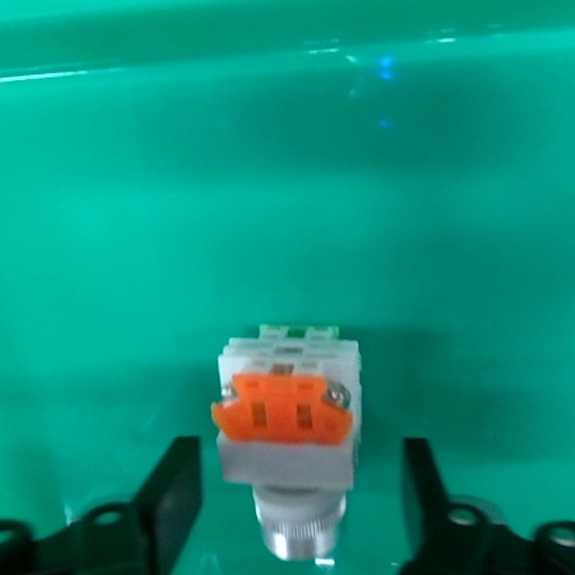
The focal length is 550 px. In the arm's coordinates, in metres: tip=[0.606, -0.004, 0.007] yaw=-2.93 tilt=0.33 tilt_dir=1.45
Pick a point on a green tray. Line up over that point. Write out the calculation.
Green tray: at (331, 97)
Spot straight below the gripper: (300, 463)
Error right in the picture: about 0.009 m
Error up in the picture: about 0.104 m
Picture right, in the arm's axes = (cos(yaw), sin(yaw)) = (cos(-2.93), sin(-2.93)) = (-0.978, -0.210)
Picture up, in the arm's axes = (-sin(yaw), cos(yaw)) = (0.210, -0.978)
Move = error right * picture right + error up * picture up = 0.009 * (-0.978, -0.210) + 0.104 * (0.210, -0.978) = (0.013, -0.104) m
New position = tip + move = (0.606, -0.004) + (0.013, -0.104) = (0.619, -0.108) m
Length of the move = sqrt(0.013^2 + (-0.104)^2) = 0.105 m
Lined up before the move (within 0.02 m)? 0.105 >= 0.02, so no
